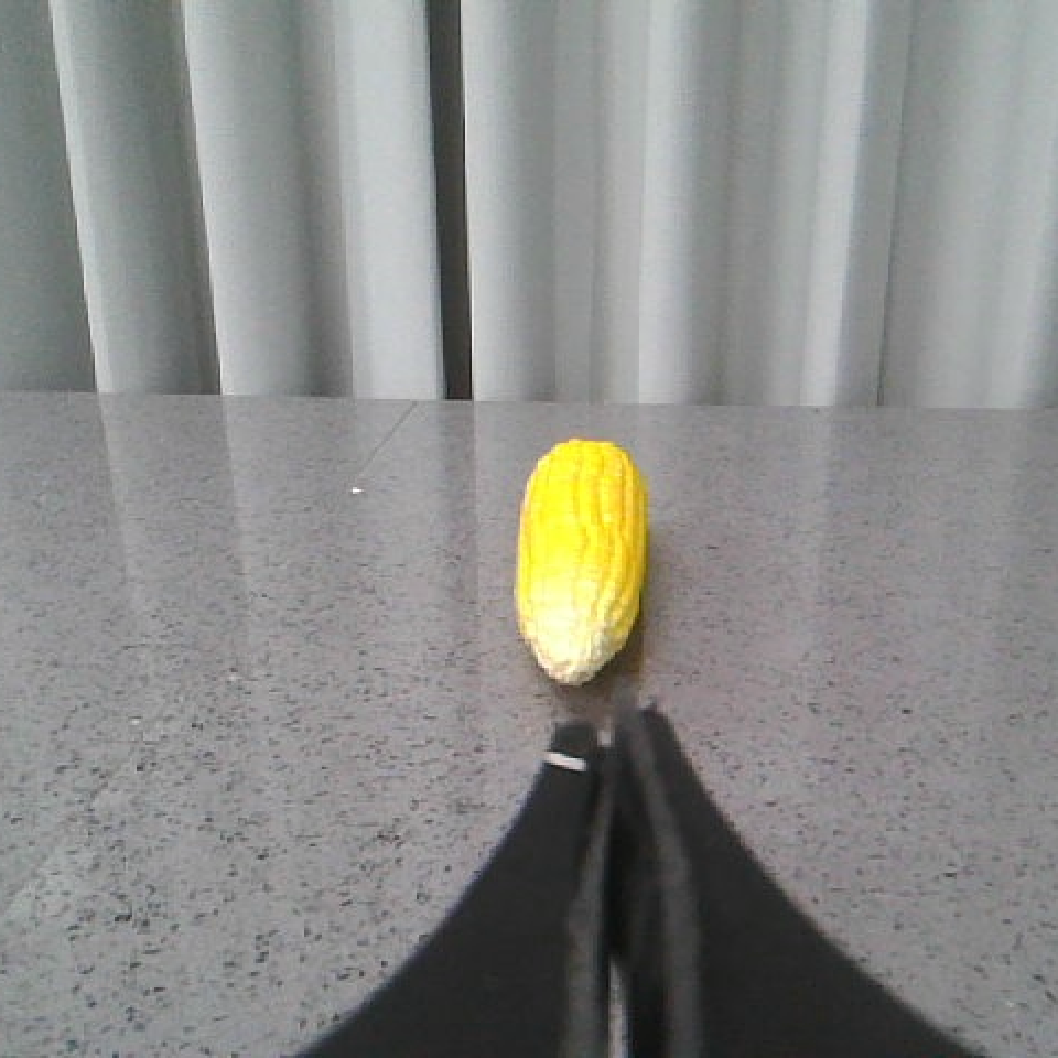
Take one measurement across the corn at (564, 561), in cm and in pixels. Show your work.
Actual size ≈ 4.5 cm
Endpoints: (519, 559), (645, 566)
Apparent size = √((645 − 519)² + (566 − 559)²) = 126 px
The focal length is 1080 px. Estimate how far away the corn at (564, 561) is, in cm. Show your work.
Distance from the camera = focal length × actual size ÷ apparent size = 1080 × 4.5 ÷ 126 = 38.6 cm
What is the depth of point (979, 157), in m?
0.696
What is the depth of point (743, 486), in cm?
57.3
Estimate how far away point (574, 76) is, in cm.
70.0
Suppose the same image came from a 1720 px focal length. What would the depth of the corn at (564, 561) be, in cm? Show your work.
Distance from the camera = focal length × actual size ÷ apparent size = 1720 × 4.5 ÷ 126 = 61.4 cm
